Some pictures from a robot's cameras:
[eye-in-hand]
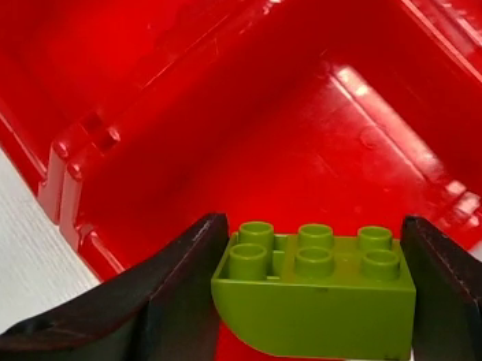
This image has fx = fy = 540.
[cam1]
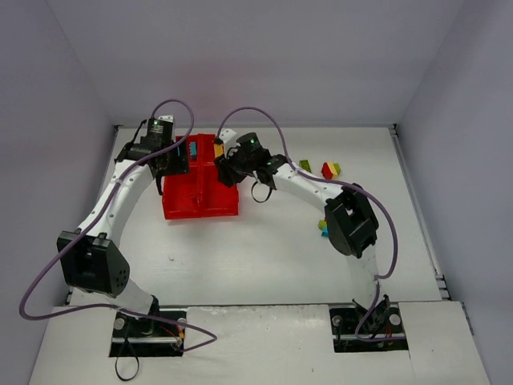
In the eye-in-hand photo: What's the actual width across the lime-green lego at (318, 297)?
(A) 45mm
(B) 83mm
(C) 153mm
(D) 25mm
(A)
